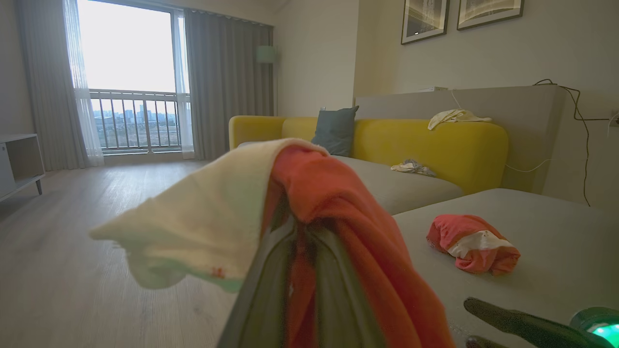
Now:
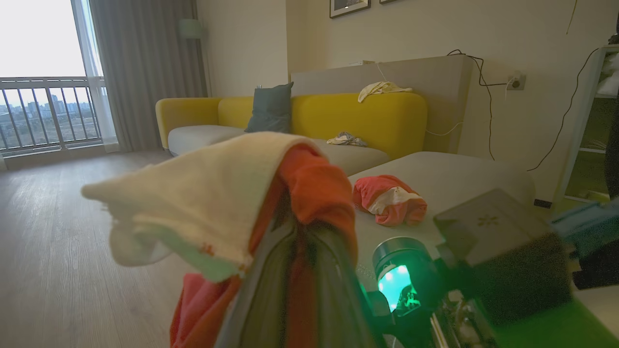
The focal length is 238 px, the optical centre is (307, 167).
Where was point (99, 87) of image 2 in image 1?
[185, 102]
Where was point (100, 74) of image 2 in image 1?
[187, 91]
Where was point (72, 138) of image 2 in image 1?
[158, 144]
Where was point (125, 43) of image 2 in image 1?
[210, 66]
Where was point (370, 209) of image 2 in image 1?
[451, 250]
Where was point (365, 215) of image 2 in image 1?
[442, 256]
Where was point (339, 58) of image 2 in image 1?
[406, 83]
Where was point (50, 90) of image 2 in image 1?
[146, 102]
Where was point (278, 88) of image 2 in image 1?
[343, 111]
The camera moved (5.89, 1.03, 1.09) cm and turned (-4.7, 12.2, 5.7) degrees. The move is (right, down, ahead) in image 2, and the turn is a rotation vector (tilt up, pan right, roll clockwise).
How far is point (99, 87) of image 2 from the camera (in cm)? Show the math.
In image 1: (185, 102)
Lens distortion: too large to triangulate
Estimated depth ~ 279.2 cm
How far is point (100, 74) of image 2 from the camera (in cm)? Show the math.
In image 1: (187, 91)
Lens distortion: too large to triangulate
Estimated depth ~ 276.3 cm
